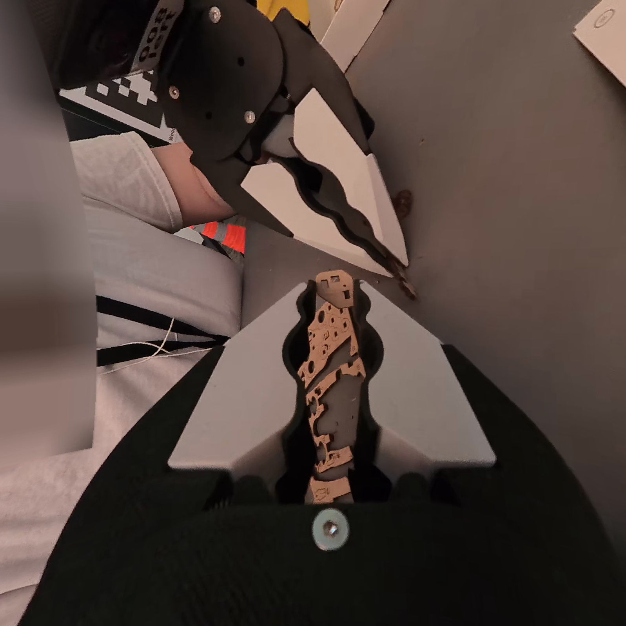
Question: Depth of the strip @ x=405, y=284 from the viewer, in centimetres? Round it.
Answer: Around 18 centimetres.

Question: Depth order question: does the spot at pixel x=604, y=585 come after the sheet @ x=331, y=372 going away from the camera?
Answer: no

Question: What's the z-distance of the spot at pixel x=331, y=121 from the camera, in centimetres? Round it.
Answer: Roughly 15 centimetres from the viewpoint.

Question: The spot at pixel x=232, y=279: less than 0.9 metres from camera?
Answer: yes

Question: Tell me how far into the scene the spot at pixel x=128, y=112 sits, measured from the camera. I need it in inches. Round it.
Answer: I'd estimate 31 inches.

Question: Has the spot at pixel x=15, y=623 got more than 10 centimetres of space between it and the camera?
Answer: yes

